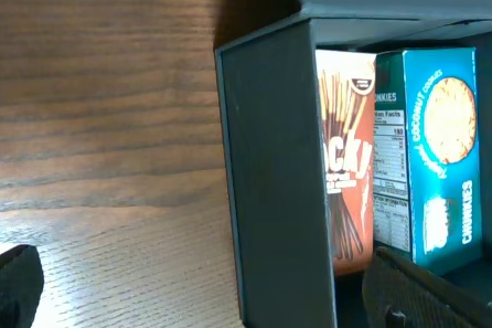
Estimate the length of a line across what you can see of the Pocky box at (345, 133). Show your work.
True size ≈ 14.3 cm
Opposite edges: (345, 52), (345, 273)
Apparent size = 273 - 52 = 221 px
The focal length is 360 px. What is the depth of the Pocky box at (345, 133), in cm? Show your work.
Distance = focal length · true size / apparent size = 360 · 14.3 / 221 = 23.3 cm
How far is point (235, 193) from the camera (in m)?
0.226
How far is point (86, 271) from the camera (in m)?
0.193
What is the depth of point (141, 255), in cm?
20.6
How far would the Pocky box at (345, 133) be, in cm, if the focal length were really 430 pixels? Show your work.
Distance = focal length · true size / apparent size = 430 · 14.3 / 221 = 27.8 cm
